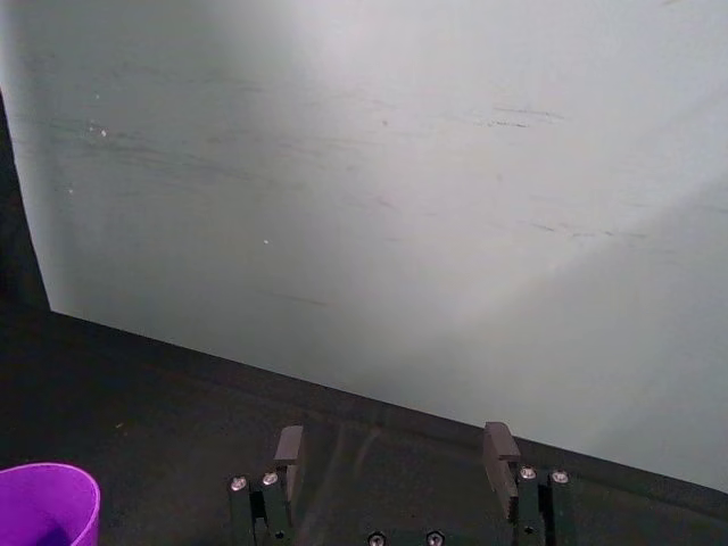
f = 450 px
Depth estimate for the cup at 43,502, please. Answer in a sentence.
The range from the camera to the cup at 43,502 is 7.7 inches.
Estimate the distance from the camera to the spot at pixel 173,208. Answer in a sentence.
The z-distance from the camera to the spot at pixel 173,208 is 30.7 inches.
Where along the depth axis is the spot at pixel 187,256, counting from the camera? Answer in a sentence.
Seen from the camera, the spot at pixel 187,256 lies at a depth of 31.5 inches.
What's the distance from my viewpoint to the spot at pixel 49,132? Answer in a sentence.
The depth at the spot at pixel 49,132 is 32.0 inches.
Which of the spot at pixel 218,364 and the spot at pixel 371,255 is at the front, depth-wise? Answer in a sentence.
In the depth comparison of the spot at pixel 218,364 and the spot at pixel 371,255, the closer one is the spot at pixel 218,364.
